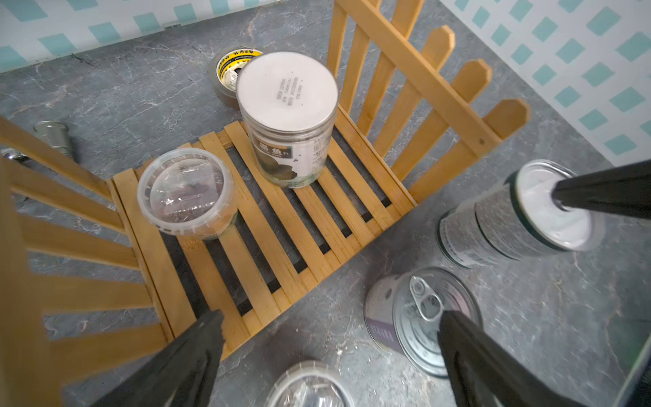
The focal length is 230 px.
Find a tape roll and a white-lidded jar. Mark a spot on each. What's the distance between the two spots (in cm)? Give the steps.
Tape roll: at (227, 64), depth: about 33.1 cm
White-lidded jar: at (186, 187), depth: about 18.6 cm
Difference across the image: about 17.7 cm
Depth difference = 33.1 - 18.6 = 14.5 cm
Distance = sqrt(difference across the image^2 + depth difference^2) = sqrt(17.7^2 + 14.5^2) = 22.9 cm
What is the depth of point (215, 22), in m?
0.377
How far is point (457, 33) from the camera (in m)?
0.460
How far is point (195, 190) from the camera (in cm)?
18.7
